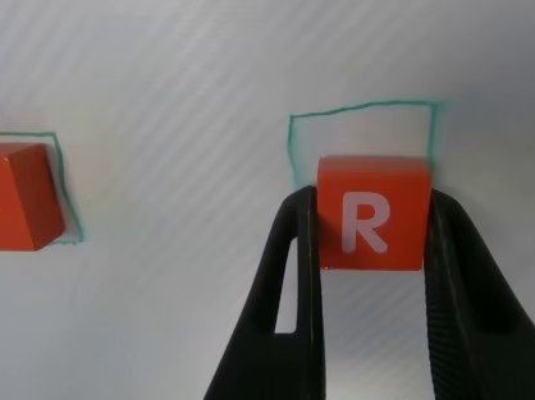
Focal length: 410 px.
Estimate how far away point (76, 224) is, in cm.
13.1
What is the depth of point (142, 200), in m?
0.128
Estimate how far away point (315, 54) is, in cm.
11.3
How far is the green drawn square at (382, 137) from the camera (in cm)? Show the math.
Actual size ≈ 4.3 cm
Endpoints: (289, 153), (434, 129)
Size in pixels = sqrt((434 - 289)^2 + (153 - 129)^2) = 147 px
Distance = focal length * actual size / size in pixels = 410 * 4.3 / 147 = 12.0 cm
